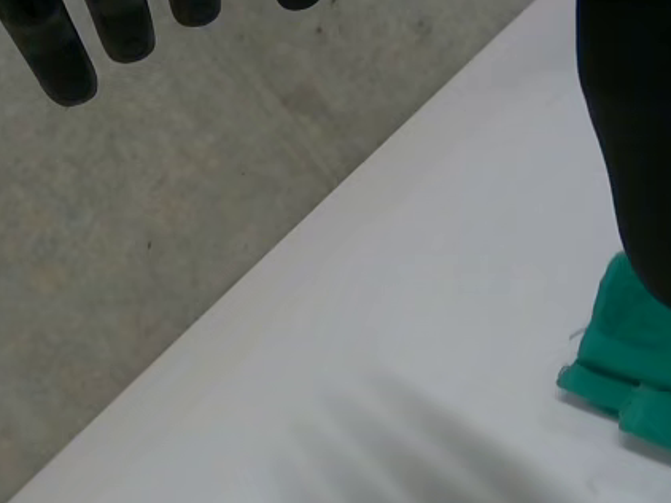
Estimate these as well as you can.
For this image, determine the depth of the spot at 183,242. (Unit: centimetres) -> 69.2 cm
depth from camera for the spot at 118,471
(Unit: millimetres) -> 528 mm
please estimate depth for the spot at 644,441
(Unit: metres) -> 0.252 m
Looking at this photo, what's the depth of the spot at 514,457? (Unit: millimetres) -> 284 mm
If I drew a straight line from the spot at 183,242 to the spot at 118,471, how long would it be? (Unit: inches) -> 10.2 in
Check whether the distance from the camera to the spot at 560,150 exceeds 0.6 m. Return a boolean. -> false
